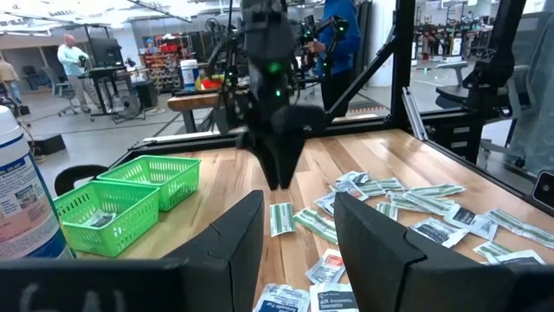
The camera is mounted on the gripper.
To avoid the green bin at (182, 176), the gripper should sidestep right.
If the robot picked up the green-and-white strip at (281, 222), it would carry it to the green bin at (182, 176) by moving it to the left in the frame.
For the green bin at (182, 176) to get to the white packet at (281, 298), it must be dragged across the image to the right.
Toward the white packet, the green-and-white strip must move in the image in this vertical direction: down.
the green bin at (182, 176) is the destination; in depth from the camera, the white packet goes farther
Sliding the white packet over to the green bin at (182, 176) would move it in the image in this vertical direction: up.
